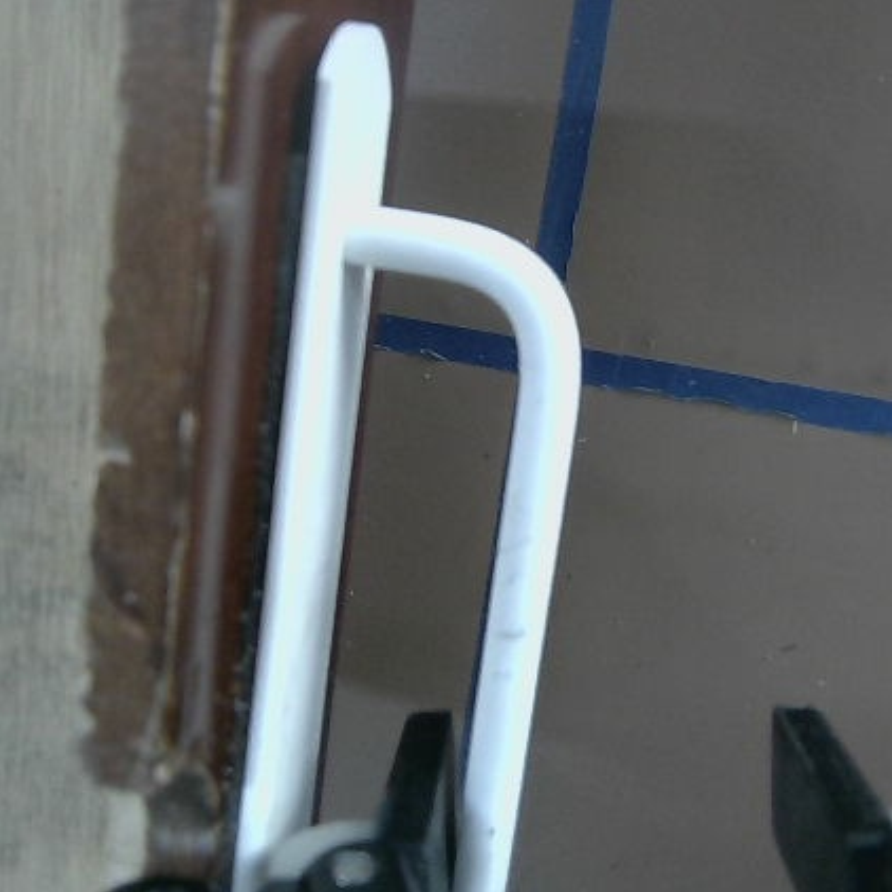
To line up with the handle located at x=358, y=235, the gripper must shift left.
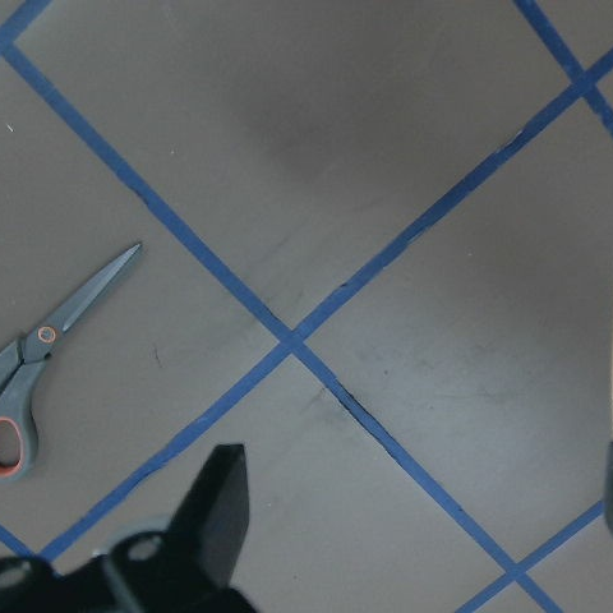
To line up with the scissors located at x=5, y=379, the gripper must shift left.
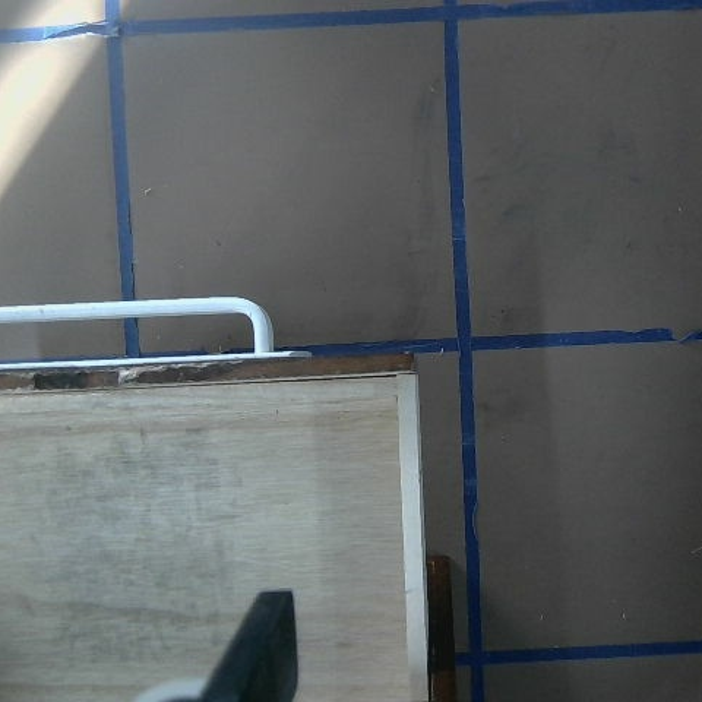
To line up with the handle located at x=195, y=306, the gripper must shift left.
